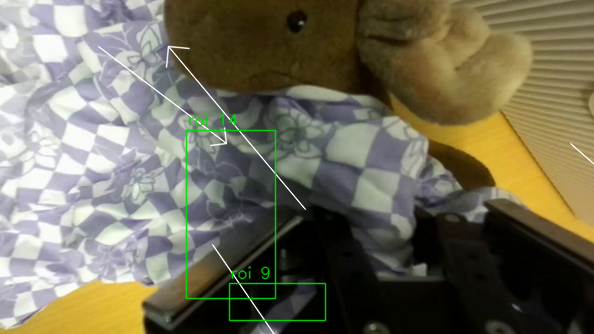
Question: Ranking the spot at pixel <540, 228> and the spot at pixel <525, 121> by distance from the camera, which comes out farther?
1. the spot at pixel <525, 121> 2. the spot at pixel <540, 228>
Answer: 1

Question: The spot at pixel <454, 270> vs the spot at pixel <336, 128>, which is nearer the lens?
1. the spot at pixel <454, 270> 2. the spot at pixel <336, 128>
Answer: 1

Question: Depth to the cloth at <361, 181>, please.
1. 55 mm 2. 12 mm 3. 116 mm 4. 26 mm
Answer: 3

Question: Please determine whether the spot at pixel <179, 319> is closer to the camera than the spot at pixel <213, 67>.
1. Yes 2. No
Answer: 1

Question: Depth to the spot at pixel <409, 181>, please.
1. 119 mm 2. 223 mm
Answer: 1

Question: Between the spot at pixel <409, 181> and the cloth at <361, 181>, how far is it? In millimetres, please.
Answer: 17 mm

